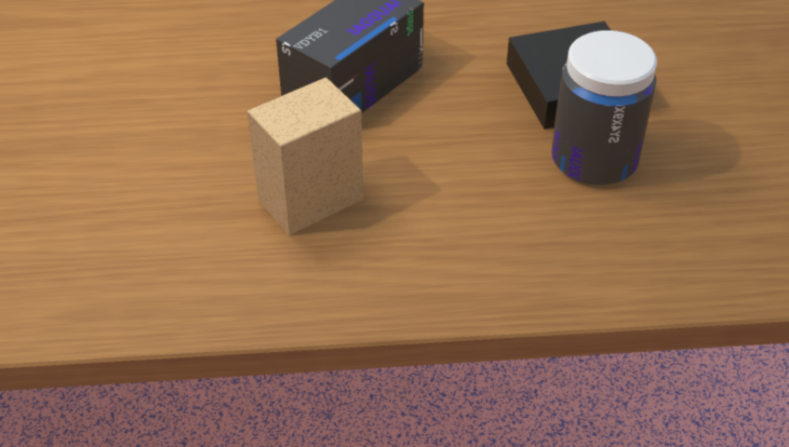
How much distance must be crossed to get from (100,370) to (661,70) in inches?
21.91

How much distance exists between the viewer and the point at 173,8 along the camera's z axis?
1.05 m

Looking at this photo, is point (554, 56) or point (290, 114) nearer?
point (290, 114)

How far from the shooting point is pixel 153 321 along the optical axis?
0.78 meters

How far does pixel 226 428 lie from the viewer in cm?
143.9

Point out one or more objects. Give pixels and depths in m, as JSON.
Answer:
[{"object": "box", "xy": [354, 48], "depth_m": 0.890}]

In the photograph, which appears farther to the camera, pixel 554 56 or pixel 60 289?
pixel 554 56

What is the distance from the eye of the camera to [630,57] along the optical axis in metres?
0.82

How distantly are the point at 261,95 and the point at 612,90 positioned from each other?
0.32 meters

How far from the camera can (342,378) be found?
149.6 centimetres

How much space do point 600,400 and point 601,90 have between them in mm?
752

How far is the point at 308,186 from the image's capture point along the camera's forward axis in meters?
0.82

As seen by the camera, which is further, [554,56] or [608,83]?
[554,56]

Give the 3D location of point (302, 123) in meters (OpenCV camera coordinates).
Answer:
(-0.067, -0.073, 0.792)

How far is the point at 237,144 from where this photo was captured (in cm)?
91.5

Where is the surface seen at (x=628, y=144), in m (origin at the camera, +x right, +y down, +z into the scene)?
(0.183, -0.061, 0.848)

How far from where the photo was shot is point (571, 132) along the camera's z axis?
2.790 ft

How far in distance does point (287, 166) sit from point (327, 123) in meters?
0.04
